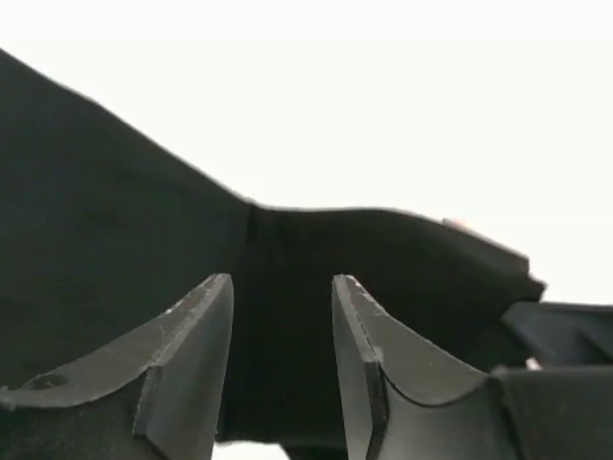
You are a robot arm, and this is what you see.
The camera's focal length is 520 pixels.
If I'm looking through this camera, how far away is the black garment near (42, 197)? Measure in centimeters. 25cm
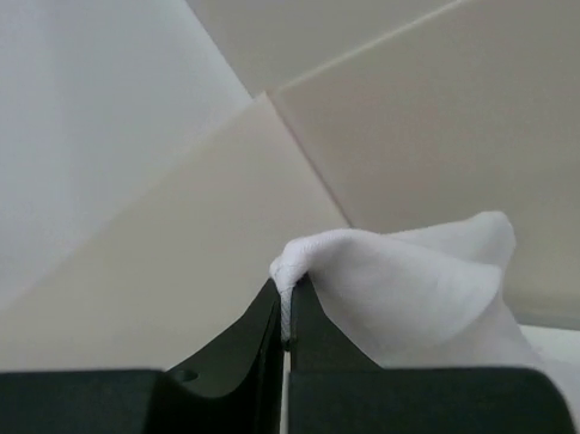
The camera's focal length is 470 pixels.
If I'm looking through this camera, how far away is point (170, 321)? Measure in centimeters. 77cm
